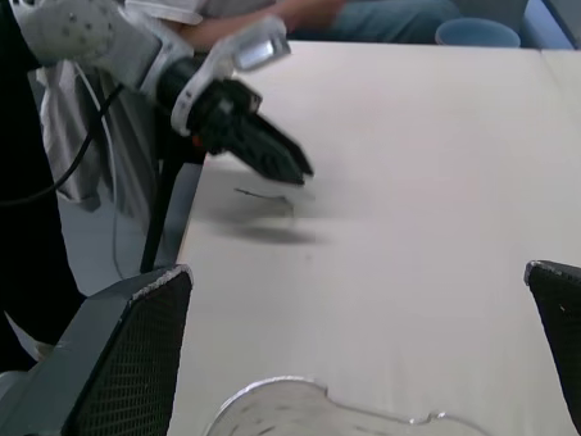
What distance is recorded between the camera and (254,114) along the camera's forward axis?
1.372 ft

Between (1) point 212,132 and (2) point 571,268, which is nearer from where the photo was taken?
(2) point 571,268

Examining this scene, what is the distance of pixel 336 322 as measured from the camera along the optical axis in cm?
35.9

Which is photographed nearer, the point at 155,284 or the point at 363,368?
the point at 155,284

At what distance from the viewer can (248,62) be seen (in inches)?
15.99

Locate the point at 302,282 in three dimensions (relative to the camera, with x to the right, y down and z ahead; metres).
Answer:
(0.009, 0.050, 0.386)

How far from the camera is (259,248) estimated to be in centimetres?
41.1

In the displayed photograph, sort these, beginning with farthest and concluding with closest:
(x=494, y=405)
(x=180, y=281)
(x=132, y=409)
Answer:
(x=494, y=405) → (x=180, y=281) → (x=132, y=409)

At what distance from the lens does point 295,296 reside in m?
0.38

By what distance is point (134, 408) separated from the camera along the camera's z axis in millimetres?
70

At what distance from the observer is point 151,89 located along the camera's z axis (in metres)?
0.42

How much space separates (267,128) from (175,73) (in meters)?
0.09

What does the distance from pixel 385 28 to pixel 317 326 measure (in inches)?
29.96

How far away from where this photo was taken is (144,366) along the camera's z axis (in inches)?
2.94

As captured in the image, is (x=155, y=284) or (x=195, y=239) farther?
(x=195, y=239)

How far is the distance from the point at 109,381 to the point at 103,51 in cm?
39.5

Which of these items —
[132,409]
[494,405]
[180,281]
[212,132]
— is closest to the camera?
[132,409]

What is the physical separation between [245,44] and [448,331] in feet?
0.88

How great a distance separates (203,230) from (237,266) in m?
0.05

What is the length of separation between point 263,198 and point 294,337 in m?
0.15

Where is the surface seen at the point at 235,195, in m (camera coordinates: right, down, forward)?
(-0.049, -0.020, 0.456)

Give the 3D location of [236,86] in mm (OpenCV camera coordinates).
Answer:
(-43, -106, 413)

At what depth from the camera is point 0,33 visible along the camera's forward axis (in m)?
0.38
